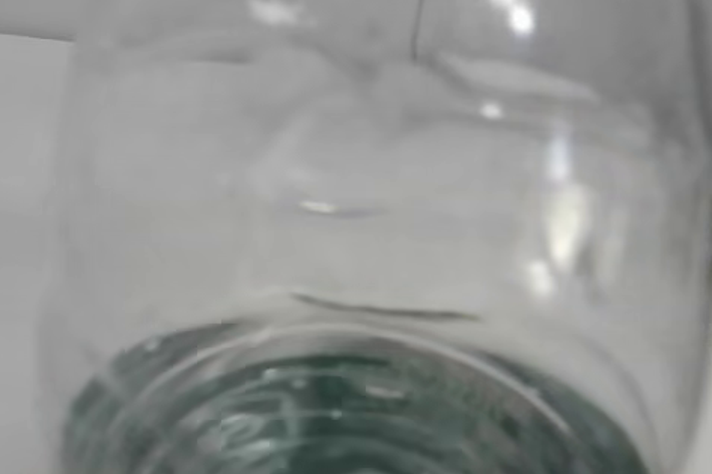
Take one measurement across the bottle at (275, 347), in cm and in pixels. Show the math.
Physical size ≈ 24.7 cm
Endpoints: (41, 347), (706, 347)
Size in the image = 706 − 41 = 665 px
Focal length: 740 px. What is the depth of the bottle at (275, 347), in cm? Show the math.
Depth = focal length × physical size / size in the image = 740 × 24.7 / 665 = 27.5 cm
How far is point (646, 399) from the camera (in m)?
0.25
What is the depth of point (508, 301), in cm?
30.2
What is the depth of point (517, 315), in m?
0.29
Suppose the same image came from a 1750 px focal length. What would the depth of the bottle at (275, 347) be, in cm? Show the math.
Depth = focal length × physical size / size in the image = 1750 × 24.7 / 665 = 65.0 cm
